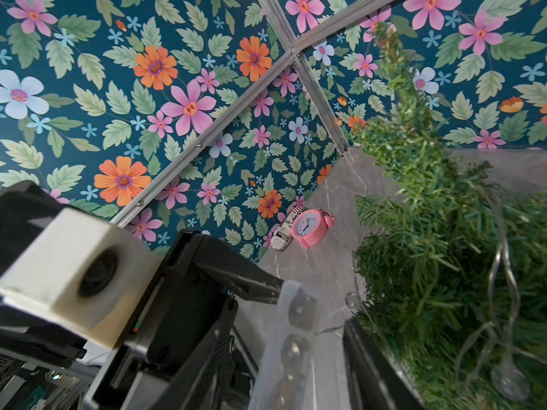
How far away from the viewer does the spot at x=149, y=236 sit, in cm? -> 67.2
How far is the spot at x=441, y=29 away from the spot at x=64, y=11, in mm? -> 791
